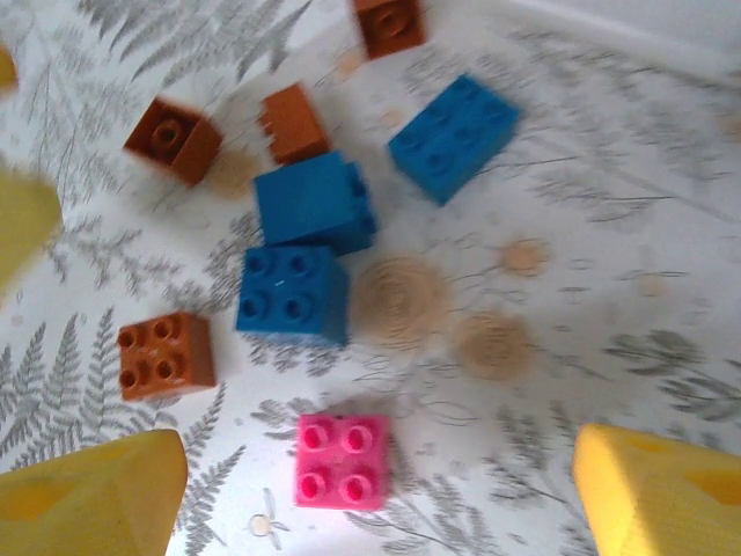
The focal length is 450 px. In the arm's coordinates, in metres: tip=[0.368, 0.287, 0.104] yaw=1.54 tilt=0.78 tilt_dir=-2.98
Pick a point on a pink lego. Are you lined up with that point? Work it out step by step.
Pink lego: at (342, 461)
Going straight down, the gripper lands at: (419, 439)
Error right in the image: about -0.026 m
Error up in the image: about -0.006 m
Image right, in the arm's axes = (cos(yaw), sin(yaw)) = (cos(1.54), sin(1.54)) = (0.031, 1.000)
Image up, in the arm's axes = (-sin(yaw), cos(yaw)) = (-1.000, 0.031)
Move = error right * image right + error up * image up = -0.026 * (0.031, 1.000) + (-0.006) * (-1.000, 0.031) = (0.005, -0.026) m
Target = tip + move = (0.368, 0.287) + (0.005, -0.026) = (0.373, 0.261) m
Distance to move = sqrt(0.005^2 + (-0.026)^2) = 0.026 m
Lined up (within 0.02 m)? 0.026 >= 0.02, so no
